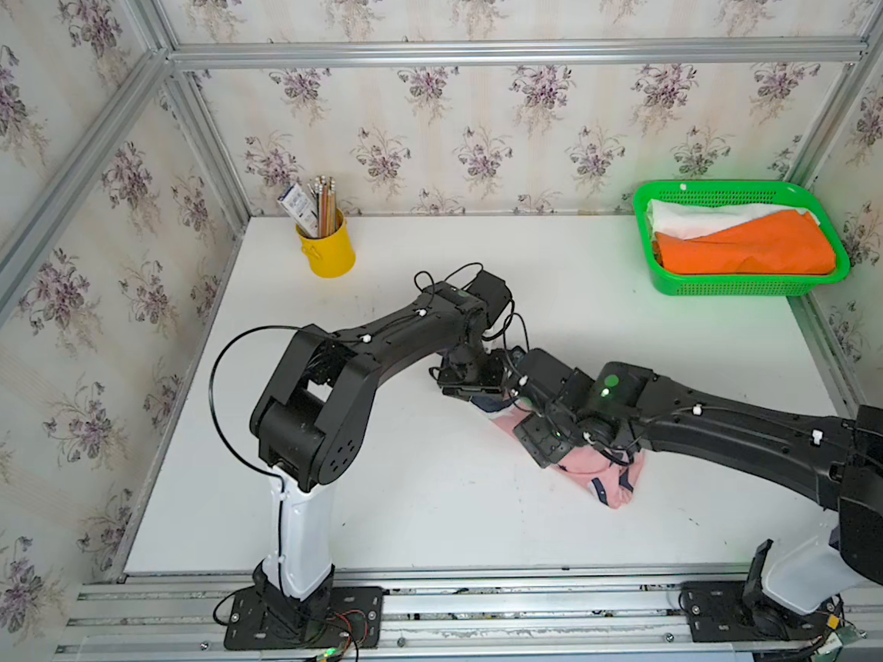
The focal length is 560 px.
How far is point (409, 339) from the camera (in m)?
0.598
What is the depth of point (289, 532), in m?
0.577
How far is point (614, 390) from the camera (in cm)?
58.0
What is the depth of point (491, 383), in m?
0.833
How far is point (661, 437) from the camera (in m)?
0.525
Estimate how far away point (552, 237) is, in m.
1.216
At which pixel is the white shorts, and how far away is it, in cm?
(685, 223), 112.4 cm
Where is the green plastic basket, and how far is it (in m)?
(675, 284), 1.038 m
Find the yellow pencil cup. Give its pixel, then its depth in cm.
(332, 256), 106.2 cm
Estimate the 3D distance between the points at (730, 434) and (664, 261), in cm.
57.4
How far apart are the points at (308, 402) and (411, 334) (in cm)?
12.6
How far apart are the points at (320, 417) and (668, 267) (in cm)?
72.3
